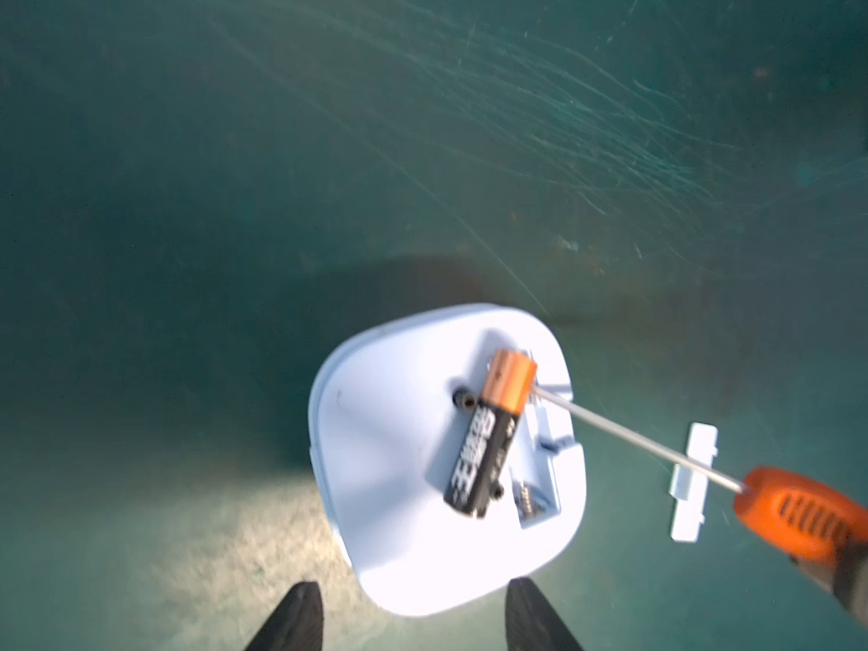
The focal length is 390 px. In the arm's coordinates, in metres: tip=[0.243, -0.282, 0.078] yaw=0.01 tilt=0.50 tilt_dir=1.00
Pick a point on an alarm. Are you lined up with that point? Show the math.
Alarm: pixel (385, 445)
Spot straight below the gripper: (392, 530)
Error right in the picture ≈ -0.001 m
Error up in the picture ≈ 0.025 m
Picture right, in the arm's axes = (cos(yaw), sin(yaw)) = (cos(0.01), sin(0.01)) = (1.000, 0.010)
Picture up, in the arm's axes = (-sin(yaw), cos(yaw)) = (-0.010, 1.000)
Move = error right · picture right + error up · picture up = -0.001 · (1.000, 0.010) + 0.025 · (-0.010, 1.000) = (-0.001, 0.025) m
Target = tip + move = (0.243, -0.282) + (-0.001, 0.025) = (0.242, -0.257) m
Distance to move = √((-0.001)² + 0.025²) = 0.025 m
Lined up (within 0.02 m)? 0.025 ≥ 0.02, so no
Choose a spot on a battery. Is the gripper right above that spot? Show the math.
Battery: pixel (489, 437)
Spot straight below the gripper: (392, 530)
Error right in the picture ≈ 0.028 m
Error up in the picture ≈ 0.028 m
Picture right, in the arm's axes = (cos(yaw), sin(yaw)) = (cos(0.01), sin(0.01)) = (1.000, 0.010)
Picture up, in the arm's axes = (-sin(yaw), cos(yaw)) = (-0.010, 1.000)
Move = error right · picture right + error up · picture up = 0.028 · (1.000, 0.010) + 0.028 · (-0.010, 1.000) = (0.028, 0.028) m
Target = tip + move = (0.243, -0.282) + (0.028, 0.028) = (0.271, -0.254) m
Distance to move = √(0.028² + 0.028²) = 0.040 m
Lined up (within 0.02 m)? 0.040 ≥ 0.02, so no
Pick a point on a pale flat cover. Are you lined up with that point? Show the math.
Pale flat cover: pixel (691, 487)
Spot straight below the gripper: (392, 530)
Error right in the picture ≈ 0.167 m
Error up in the picture ≈ -0.018 m (measured in the arm's xy plane; from this camera angle, the point appears above the landing spot)
Picture right, in the arm's axes = (cos(yaw), sin(yaw)) = (cos(0.01), sin(0.01)) = (1.000, 0.010)
Picture up, in the arm's axes = (-sin(yaw), cos(yaw)) = (-0.010, 1.000)
Move = error right · picture right + error up · picture up = 0.167 · (1.000, 0.010) + (-0.018) · (-0.010, 1.000) = (0.167, -0.016) m
Target = tip + move = (0.243, -0.282) + (0.167, -0.016) = (0.410, -0.298) m
Distance to move = √(0.167² + (-0.016)²) = 0.168 m
Lined up (within 0.02 m)? 0.168 ≥ 0.02, so no
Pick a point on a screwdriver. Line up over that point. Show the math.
Screwdriver: pixel (798, 516)
Spot straight below the gripper: (392, 530)
Error right in the picture ≈ 0.093 m
Error up in the picture ≈ 0.013 m
Picture right, in the arm's axes = (cos(yaw), sin(yaw)) = (cos(0.01), sin(0.01)) = (1.000, 0.010)
Picture up, in the arm's axes = (-sin(yaw), cos(yaw)) = (-0.010, 1.000)
Move = error right · picture right + error up · picture up = 0.093 · (1.000, 0.010) + 0.013 · (-0.010, 1.000) = (0.093, 0.014) m
Target = tip + move = (0.243, -0.282) + (0.093, 0.014) = (0.336, -0.268) m
Distance to move = √(0.093² + 0.014²) = 0.094 m
Already lined up (within 0.02 m)? 0.094 ≥ 0.02, so no
